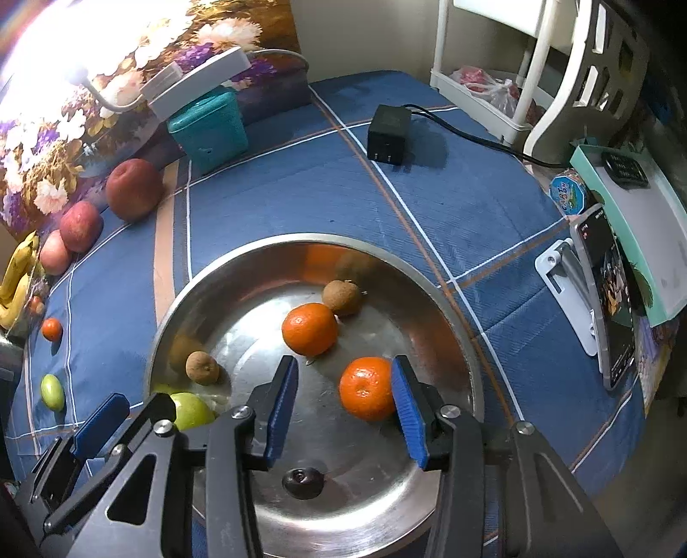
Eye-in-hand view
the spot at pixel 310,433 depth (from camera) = 16.4 centimetres.
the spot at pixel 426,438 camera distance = 6.5 centimetres.
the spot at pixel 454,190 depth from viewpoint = 22.8 centimetres.
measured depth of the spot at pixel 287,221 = 22.3 centimetres.
